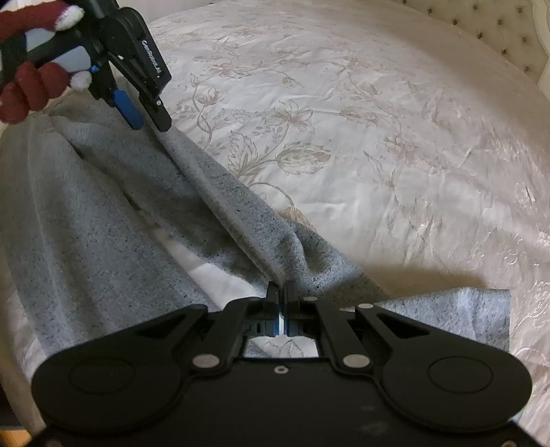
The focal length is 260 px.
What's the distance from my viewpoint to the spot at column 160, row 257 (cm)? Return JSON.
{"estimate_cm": 17.4}
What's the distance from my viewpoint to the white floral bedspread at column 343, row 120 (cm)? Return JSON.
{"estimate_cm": 28.5}
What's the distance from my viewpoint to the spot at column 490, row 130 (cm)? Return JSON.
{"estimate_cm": 33.4}
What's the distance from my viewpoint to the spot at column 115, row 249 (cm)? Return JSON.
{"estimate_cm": 17.2}
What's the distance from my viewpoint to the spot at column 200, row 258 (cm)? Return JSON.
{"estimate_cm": 19.0}
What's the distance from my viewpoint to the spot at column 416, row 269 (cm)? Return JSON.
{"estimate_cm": 20.0}
